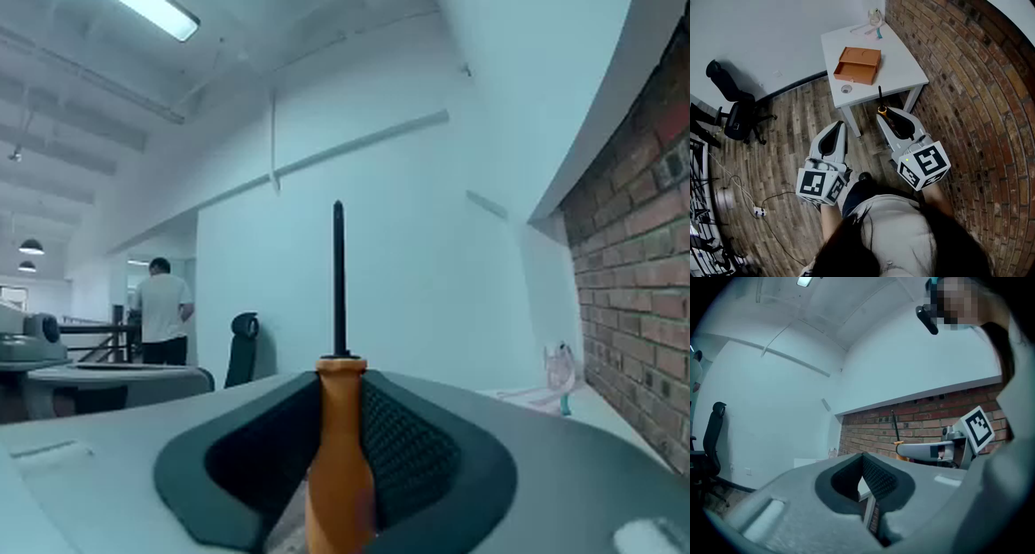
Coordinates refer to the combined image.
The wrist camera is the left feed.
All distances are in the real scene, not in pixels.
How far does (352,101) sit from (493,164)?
101.8 centimetres

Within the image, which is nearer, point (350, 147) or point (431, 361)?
point (431, 361)

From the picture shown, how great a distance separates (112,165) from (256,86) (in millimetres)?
3706

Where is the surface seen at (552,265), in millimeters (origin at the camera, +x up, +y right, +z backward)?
(26, 845, -931)

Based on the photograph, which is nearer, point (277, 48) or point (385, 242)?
point (385, 242)

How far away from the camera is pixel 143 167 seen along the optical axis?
3033 millimetres

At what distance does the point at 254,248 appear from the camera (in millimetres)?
1911

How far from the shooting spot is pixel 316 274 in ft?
5.365

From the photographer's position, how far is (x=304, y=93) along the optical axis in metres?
1.727

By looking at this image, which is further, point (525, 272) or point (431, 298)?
point (431, 298)

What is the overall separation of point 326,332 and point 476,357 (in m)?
0.825

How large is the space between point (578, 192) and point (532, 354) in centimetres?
66.7

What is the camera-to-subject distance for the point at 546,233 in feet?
3.095

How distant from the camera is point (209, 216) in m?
2.227

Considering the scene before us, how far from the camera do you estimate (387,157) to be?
1.447 meters

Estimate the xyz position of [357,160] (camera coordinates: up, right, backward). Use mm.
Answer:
(713, 77, -1538)

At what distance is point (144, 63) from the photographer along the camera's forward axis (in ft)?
5.725

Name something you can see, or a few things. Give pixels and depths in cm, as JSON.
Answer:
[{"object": "orange-handled screwdriver", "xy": [343, 487], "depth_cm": 10.1}]
